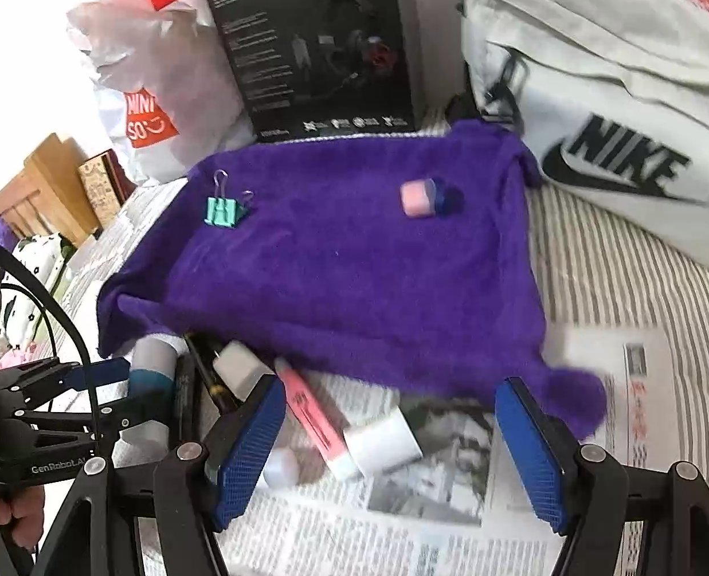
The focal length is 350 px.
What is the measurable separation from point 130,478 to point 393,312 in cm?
18.1

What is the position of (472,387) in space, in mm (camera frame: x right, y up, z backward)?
(58, -50, -164)

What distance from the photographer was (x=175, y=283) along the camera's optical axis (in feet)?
0.977

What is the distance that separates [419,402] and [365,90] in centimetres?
31.6

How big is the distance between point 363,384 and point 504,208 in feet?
0.507

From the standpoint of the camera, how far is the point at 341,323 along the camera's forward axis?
23.0 cm

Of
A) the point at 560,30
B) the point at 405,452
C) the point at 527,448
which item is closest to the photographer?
the point at 527,448

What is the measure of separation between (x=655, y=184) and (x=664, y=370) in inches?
5.19

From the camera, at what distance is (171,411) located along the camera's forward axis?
21.0 centimetres

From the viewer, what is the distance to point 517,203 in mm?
219

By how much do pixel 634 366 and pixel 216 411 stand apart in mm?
267

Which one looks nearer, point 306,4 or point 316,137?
point 306,4

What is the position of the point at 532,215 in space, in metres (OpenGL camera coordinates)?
(0.143, 0.059, -0.255)

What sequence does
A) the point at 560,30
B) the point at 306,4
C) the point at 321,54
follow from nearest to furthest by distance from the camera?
the point at 560,30, the point at 306,4, the point at 321,54

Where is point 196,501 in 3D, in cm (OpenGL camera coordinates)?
(-3.6, -4.6, -6.1)

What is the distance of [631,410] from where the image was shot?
0.473ft

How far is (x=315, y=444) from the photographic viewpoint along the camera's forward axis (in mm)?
189

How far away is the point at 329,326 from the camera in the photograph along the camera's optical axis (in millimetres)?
230

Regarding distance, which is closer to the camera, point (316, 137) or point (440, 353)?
point (440, 353)

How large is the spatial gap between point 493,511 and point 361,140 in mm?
305

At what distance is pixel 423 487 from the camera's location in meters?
0.160

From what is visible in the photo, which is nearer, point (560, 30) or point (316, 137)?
point (560, 30)

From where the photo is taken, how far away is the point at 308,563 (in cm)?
14.5
